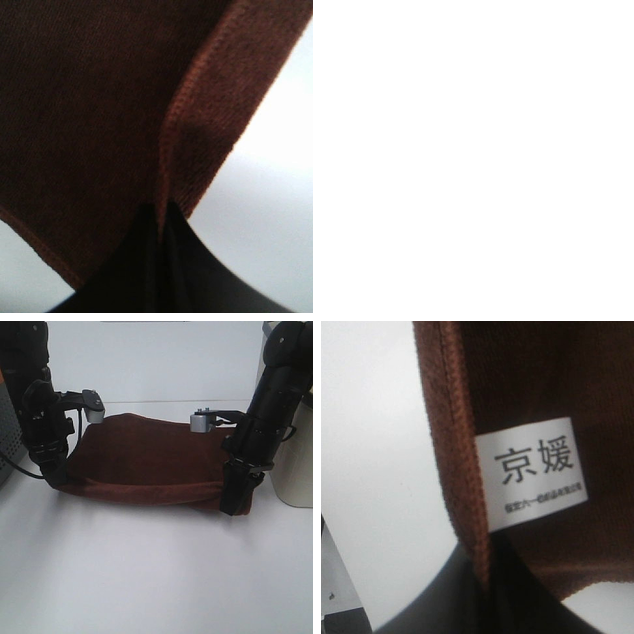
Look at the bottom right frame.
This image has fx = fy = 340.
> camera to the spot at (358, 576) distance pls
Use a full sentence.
Along the camera's viewing axis, the spot at (358, 576) is 0.169 m out.
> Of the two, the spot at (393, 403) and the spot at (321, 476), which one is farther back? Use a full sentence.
Comparing how far the spot at (393, 403) and the spot at (321, 476) are from the camera, the farther is the spot at (321, 476).
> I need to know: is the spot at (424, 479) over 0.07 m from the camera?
yep
